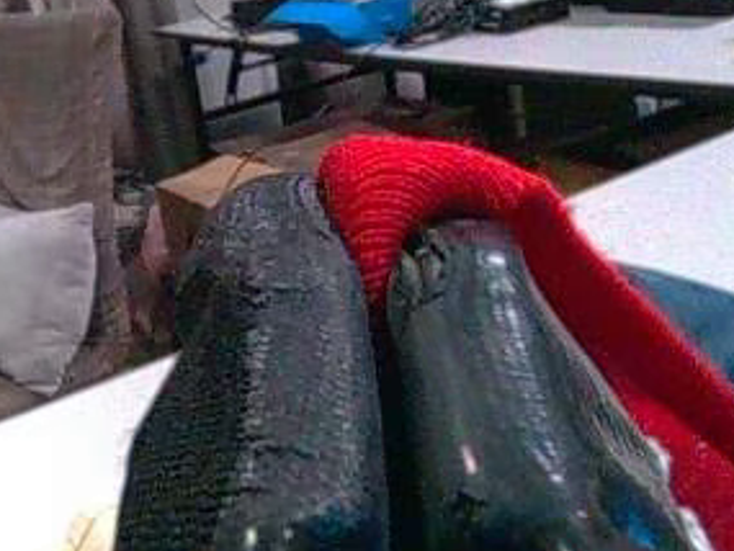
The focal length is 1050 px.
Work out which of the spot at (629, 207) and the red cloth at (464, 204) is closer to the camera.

the red cloth at (464, 204)

